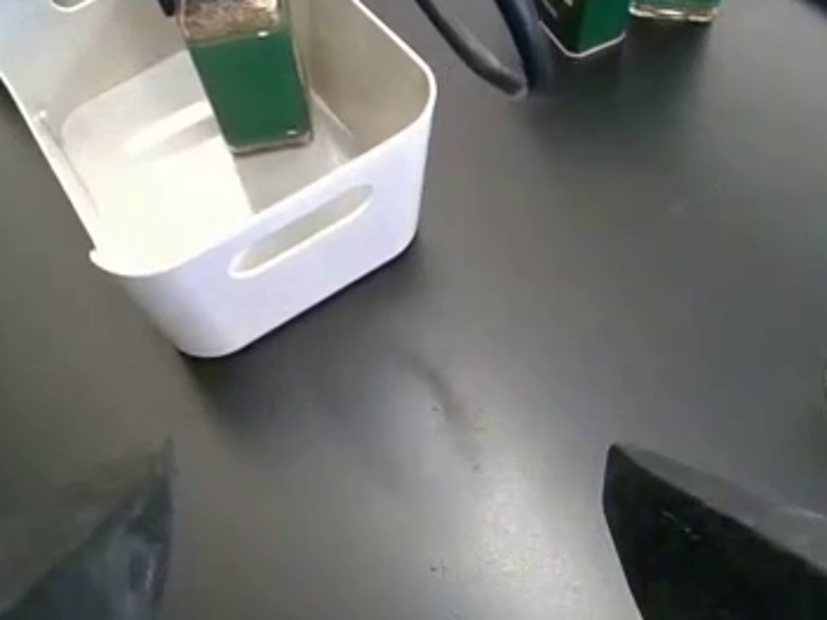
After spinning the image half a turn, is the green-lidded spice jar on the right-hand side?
yes

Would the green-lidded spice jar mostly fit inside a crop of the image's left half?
yes

